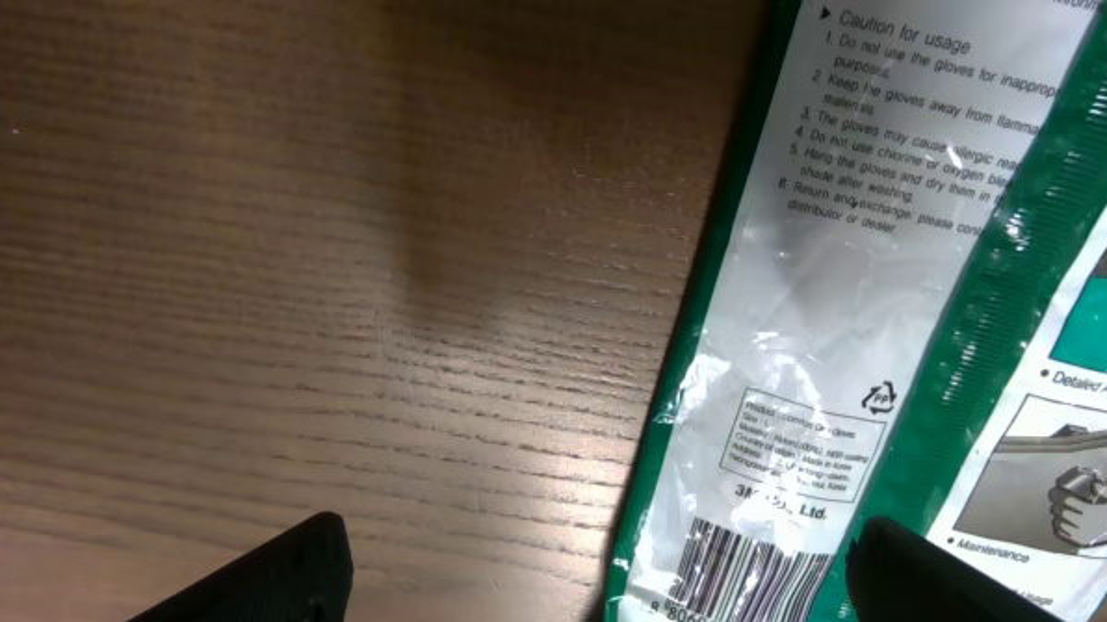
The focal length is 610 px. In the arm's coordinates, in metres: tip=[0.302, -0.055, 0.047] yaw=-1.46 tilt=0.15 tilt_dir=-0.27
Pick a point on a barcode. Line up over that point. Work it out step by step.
Barcode: at (747, 585)
Going straight down, the gripper lands at: (580, 397)
Offset right in the picture ≈ 0.043 m
Offset up in the picture ≈ -0.049 m
Picture right, in the arm's axes = (cos(yaw), sin(yaw)) = (cos(-1.46), sin(-1.46)) = (0.111, -0.994)
Picture up, in the arm's axes = (-sin(yaw), cos(yaw)) = (0.994, 0.111)
Move = offset right × picture right + offset up × picture up = 0.043 × (0.111, -0.994) + (-0.049) × (0.994, 0.111) = (-0.044, -0.048) m
New position = tip + move = (0.302, -0.055) + (-0.044, -0.048) = (0.258, -0.103) m
Distance to move = √((-0.044)² + (-0.048)²) = 0.065 m
Lined up already (within 0.02 m)? 0.065 ≥ 0.02, so no
